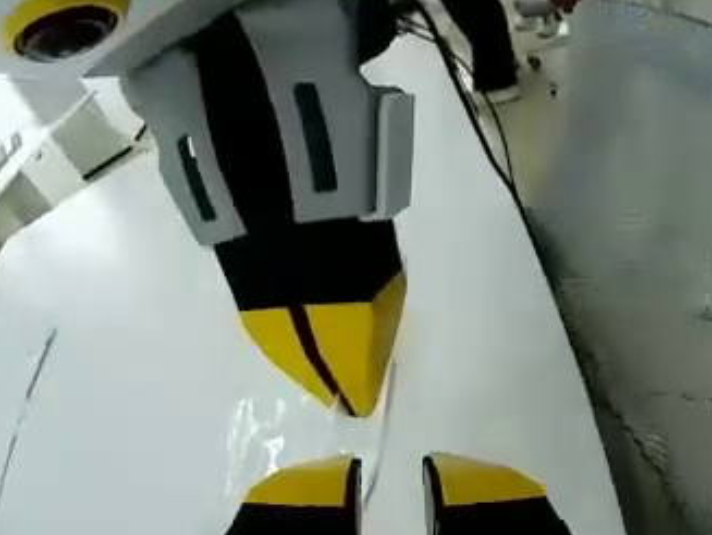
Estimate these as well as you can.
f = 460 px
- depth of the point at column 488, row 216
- Roughly 13.4 inches from the viewpoint.
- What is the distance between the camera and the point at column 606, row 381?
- Around 9.1 inches.
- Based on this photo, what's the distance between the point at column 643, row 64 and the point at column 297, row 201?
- Close to 8.0 inches.
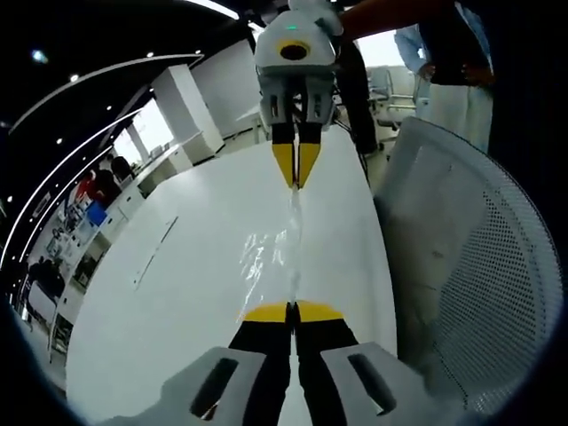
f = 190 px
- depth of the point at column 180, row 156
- Roughly 110.7 inches from the viewpoint.
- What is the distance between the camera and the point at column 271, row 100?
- Around 6.7 inches.
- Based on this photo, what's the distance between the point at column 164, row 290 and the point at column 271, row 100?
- Close to 16.3 inches.
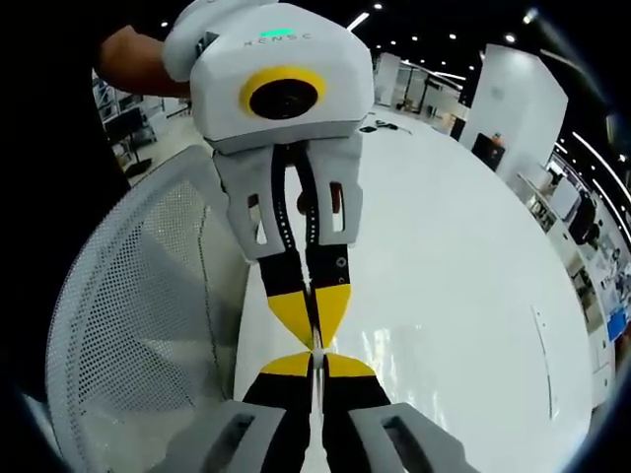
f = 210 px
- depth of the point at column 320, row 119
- Roughly 2.8 inches from the viewpoint.
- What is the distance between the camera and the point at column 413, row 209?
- Around 16.0 inches.
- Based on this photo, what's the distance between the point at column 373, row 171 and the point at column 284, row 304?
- Close to 18.7 inches.
